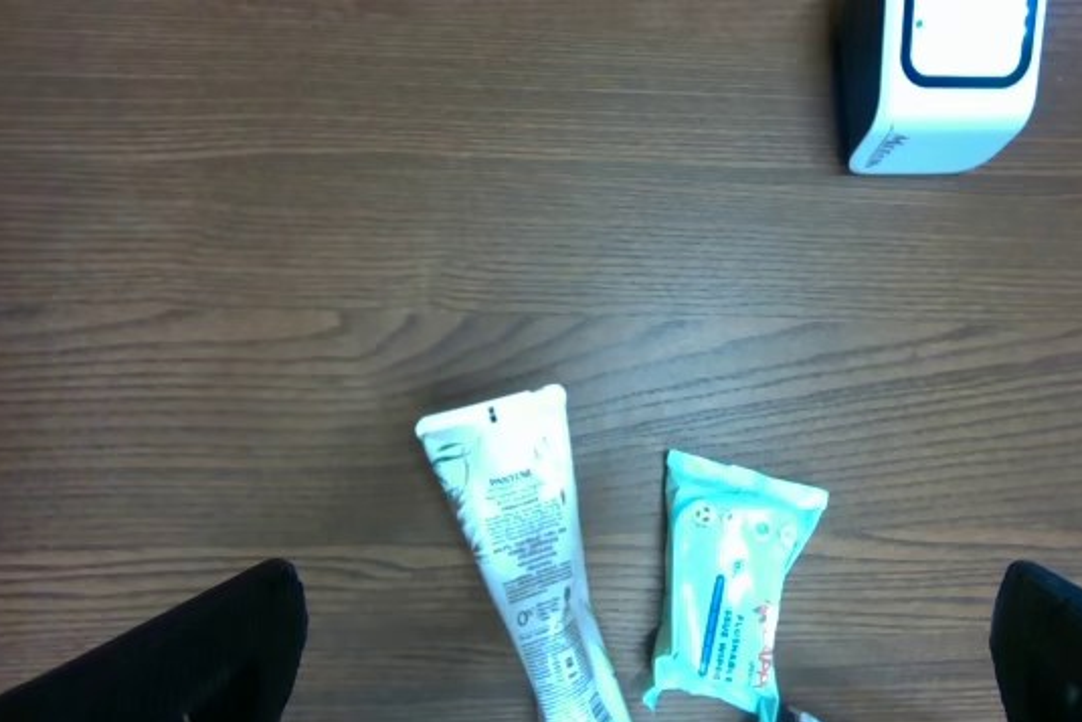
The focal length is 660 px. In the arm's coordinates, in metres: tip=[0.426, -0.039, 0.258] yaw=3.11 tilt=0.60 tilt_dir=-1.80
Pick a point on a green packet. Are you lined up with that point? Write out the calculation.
Green packet: pixel (741, 514)
Where the gripper would land if it went straight down: (568, 494)
Gap right in the picture ≈ 0.090 m
Gap up in the picture ≈ -0.009 m
Picture right, in the arm's axes = (cos(yaw), sin(yaw)) = (cos(3.11), sin(3.11)) = (-1.000, 0.032)
Picture up, in the arm's axes = (-sin(yaw), cos(yaw)) = (-0.032, -1.000)
Move = gap right × picture right + gap up × picture up = 0.090 × (-1.000, 0.032) + (-0.009) × (-0.032, -1.000) = (-0.090, 0.012) m
Target = tip + move = (0.426, -0.039) + (-0.090, 0.012) = (0.336, -0.027) m
Distance to move = √((-0.090)² + 0.012²) = 0.091 m
Lined up (within 0.02 m)? 0.091 ≥ 0.02, so no
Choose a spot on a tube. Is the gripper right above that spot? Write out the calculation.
Tube: pixel (498, 445)
Where the gripper would land if it went straight down: (568, 494)
Gap right in the picture ≈ -0.036 m
Gap up in the picture ≈ 0.024 m
Picture right, in the arm's axes = (cos(yaw), sin(yaw)) = (cos(3.11), sin(3.11)) = (-1.000, 0.032)
Picture up, in the arm's axes = (-sin(yaw), cos(yaw)) = (-0.032, -1.000)
Move = gap right × picture right + gap up × picture up = -0.036 × (-1.000, 0.032) + 0.024 × (-0.032, -1.000) = (0.035, -0.025) m
Target = tip + move = (0.426, -0.039) + (0.035, -0.025) = (0.461, -0.064) m
Distance to move = √(0.035² + (-0.025)²) = 0.043 m
Lined up (within 0.02 m)? 0.043 ≥ 0.02, so no
